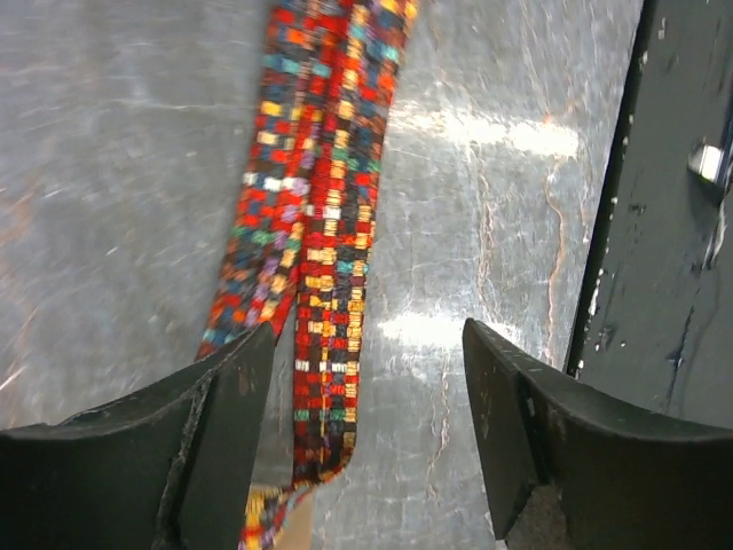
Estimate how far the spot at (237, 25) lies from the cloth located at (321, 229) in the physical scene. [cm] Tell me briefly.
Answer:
Roughly 10.6 centimeters.
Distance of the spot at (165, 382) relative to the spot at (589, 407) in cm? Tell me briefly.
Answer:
Just about 8.4 centimeters.
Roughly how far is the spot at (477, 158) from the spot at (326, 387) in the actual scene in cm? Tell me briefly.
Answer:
I get 14.6 centimeters.
